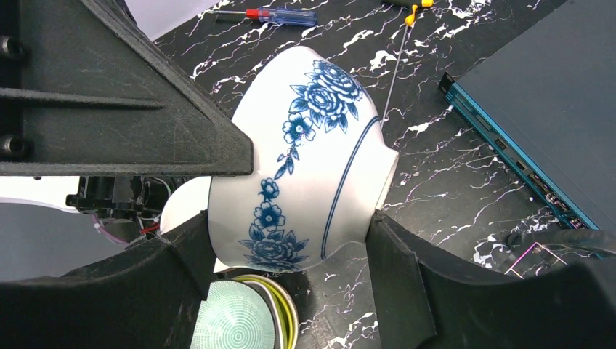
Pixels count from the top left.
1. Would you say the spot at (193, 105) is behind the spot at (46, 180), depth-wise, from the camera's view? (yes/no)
No.
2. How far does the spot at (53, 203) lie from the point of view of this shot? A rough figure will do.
339 millimeters.
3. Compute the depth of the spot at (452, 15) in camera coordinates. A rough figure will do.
480 millimeters.
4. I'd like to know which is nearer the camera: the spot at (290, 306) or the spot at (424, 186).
The spot at (290, 306).
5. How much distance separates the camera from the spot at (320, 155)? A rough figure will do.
114 millimeters.
